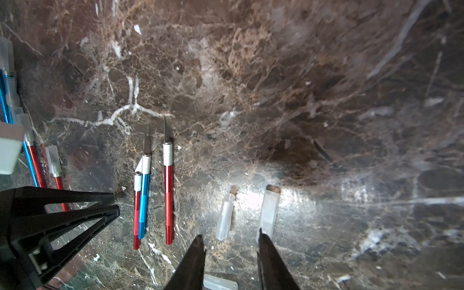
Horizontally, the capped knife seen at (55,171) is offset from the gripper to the left.
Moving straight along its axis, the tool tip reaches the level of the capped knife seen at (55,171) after 0.144 m.
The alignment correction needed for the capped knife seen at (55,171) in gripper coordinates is 0.269 m left and 0.052 m down.
